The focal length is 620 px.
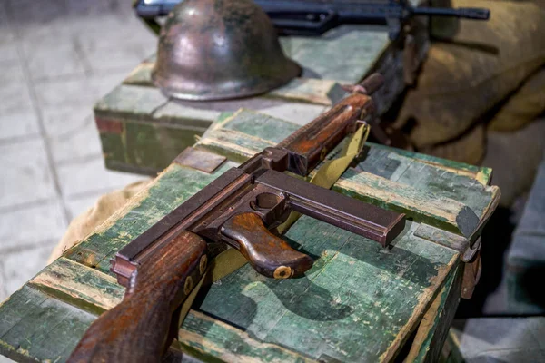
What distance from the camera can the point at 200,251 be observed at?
3.77 feet

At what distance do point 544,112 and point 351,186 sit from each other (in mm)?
2951

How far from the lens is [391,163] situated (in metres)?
1.67

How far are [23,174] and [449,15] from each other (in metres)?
2.43

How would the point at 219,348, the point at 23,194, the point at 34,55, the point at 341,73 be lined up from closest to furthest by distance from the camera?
the point at 219,348 < the point at 341,73 < the point at 23,194 < the point at 34,55

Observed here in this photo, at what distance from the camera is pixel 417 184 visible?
1579 millimetres

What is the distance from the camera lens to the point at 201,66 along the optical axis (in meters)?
2.12

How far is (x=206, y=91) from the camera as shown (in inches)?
84.4

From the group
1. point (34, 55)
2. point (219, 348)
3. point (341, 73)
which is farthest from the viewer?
point (34, 55)

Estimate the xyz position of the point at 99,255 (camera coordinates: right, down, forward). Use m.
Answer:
(-0.37, 0.16, 1.34)

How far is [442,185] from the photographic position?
157 cm

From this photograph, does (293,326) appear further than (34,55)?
No

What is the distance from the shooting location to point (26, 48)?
187 inches

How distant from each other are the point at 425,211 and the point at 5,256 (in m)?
2.29

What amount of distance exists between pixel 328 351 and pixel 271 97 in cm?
127

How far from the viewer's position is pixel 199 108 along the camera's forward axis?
2.16m

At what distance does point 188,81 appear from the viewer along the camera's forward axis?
216cm

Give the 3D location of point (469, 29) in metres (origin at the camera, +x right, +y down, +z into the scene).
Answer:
(1.09, -0.84, 3.42)

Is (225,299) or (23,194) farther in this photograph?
(23,194)

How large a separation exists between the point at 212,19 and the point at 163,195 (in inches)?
32.1

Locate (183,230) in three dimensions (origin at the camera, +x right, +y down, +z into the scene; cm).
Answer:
(-17, 9, 117)

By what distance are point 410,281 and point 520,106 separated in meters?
2.99

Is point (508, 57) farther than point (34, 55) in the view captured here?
No
